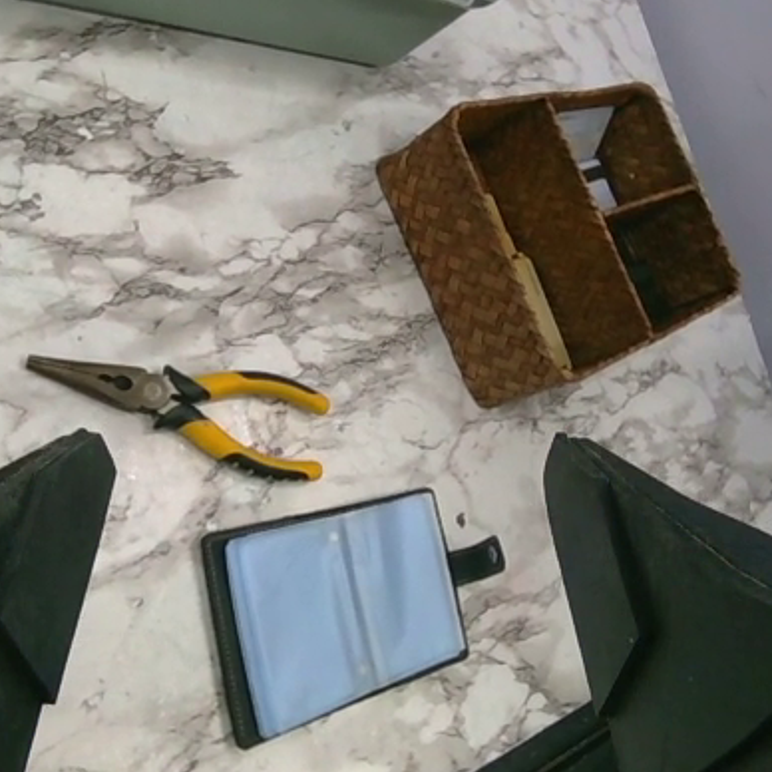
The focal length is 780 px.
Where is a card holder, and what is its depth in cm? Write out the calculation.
Location: (335, 603)
Opposite edges: (340, 511), (378, 692)
Size in the image = √((378 − 340)² + (692 − 511)²) = 185 px
True size ≈ 10.0 cm
Depth = focal length × true size ÷ size in the image = 780 × 10.0 ÷ 185 = 42.2 cm
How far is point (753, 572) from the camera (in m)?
0.081
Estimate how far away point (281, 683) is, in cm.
39.2
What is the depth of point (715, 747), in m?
0.084
